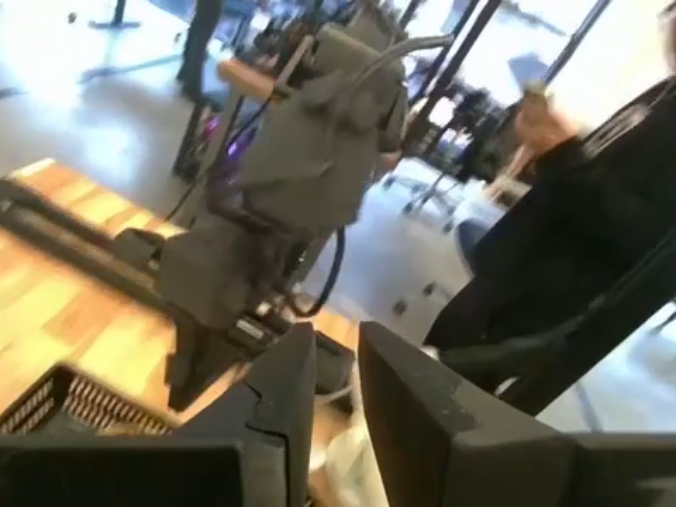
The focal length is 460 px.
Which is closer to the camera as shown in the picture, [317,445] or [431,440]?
[431,440]

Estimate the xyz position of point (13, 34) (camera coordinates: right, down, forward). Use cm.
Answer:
(-231.1, -156.4, 304.2)

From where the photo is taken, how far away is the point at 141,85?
336.6 cm

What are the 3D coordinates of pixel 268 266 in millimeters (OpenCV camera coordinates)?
(-41, 8, 265)

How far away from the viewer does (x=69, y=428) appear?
41.2 cm

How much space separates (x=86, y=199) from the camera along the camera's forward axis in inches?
27.44

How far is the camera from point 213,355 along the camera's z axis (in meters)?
0.298

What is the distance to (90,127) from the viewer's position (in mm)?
2583

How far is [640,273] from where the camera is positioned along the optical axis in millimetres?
481

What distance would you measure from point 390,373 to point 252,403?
0.088 feet

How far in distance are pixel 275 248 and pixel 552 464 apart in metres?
0.236

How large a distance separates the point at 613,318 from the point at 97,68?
12.312ft

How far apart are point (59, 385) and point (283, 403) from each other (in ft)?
1.434

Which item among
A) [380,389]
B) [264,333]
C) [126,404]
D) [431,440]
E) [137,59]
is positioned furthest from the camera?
[137,59]

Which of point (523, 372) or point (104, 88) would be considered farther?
point (104, 88)

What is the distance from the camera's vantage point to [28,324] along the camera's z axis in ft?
1.581

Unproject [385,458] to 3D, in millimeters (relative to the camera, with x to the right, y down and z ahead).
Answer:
(9, 39, 86)

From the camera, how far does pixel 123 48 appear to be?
12.588 ft

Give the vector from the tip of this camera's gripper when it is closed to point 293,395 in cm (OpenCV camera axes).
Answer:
(-0.7, 0.1, -4.1)

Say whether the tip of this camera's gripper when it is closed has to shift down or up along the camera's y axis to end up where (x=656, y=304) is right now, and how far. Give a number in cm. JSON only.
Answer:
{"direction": "down", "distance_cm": 3.0}

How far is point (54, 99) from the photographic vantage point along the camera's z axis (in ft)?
8.611

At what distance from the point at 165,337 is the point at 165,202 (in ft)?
6.394

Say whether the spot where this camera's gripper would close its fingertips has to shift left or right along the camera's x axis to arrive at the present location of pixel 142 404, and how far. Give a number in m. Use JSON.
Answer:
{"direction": "left", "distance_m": 0.185}

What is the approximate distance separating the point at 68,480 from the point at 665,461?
0.047 meters

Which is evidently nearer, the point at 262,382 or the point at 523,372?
the point at 262,382

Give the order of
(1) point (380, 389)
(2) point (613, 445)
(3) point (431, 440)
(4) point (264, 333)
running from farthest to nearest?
(4) point (264, 333), (1) point (380, 389), (3) point (431, 440), (2) point (613, 445)

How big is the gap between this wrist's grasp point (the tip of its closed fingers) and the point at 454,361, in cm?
47.8
